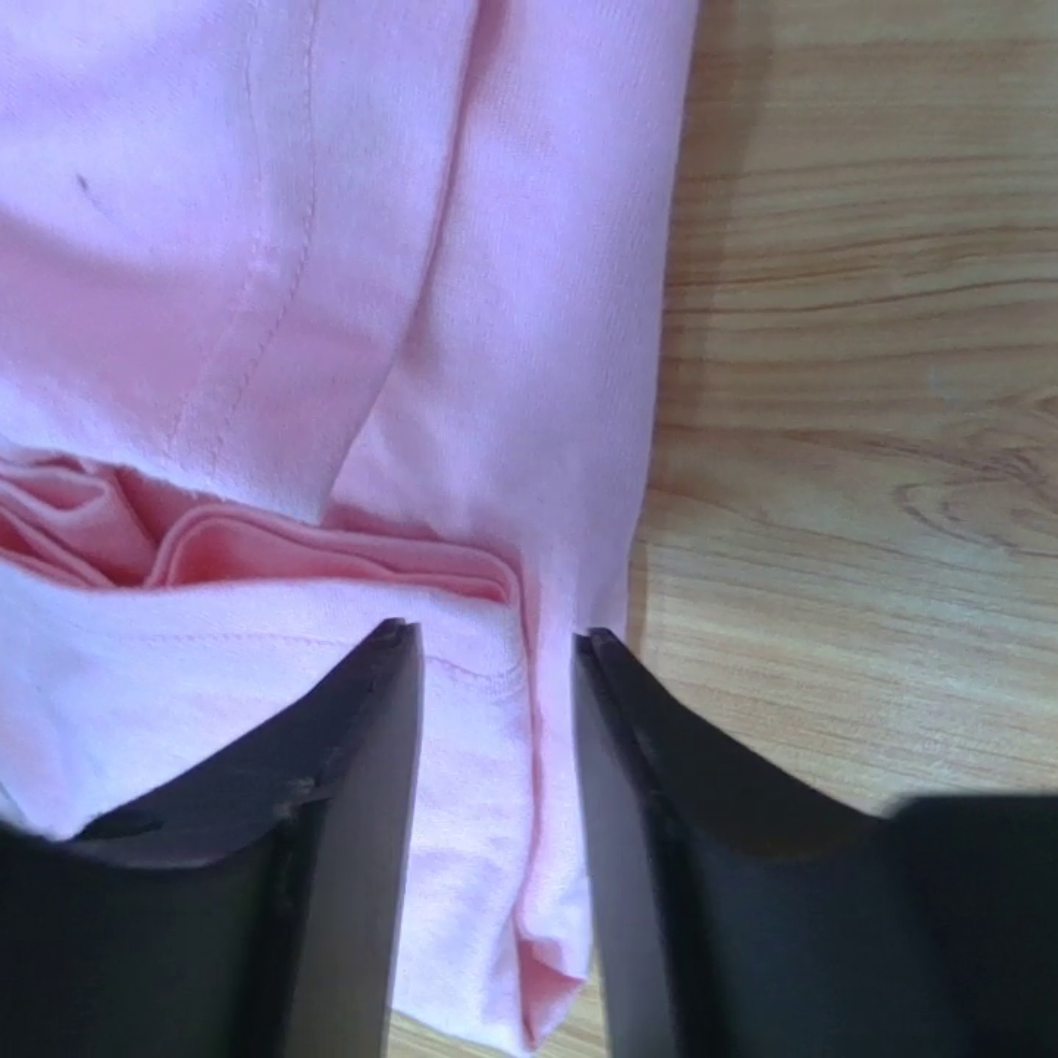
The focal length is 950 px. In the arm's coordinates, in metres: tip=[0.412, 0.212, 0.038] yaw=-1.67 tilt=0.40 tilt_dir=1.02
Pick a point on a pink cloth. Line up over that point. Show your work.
Pink cloth: pixel (162, 281)
Going straight down, the gripper lands at: (511, 592)
Error right in the image ≈ -0.053 m
Error up in the image ≈ 0.048 m
Image right, in the arm's axes = (cos(yaw), sin(yaw)) = (cos(-1.67), sin(-1.67)) = (-0.099, -0.995)
Image up, in the arm's axes = (-sin(yaw), cos(yaw)) = (0.995, -0.099)
Move = error right × image right + error up × image up = -0.053 × (-0.099, -0.995) + 0.048 × (0.995, -0.099) = (0.053, 0.048) m
Goal = tip + move = (0.412, 0.212) + (0.053, 0.048) = (0.465, 0.260) m
Length of the move = √(0.053² + 0.048²) = 0.072 m
Lined up before the move (within 0.02 m)? 0.072 ≥ 0.02, so no
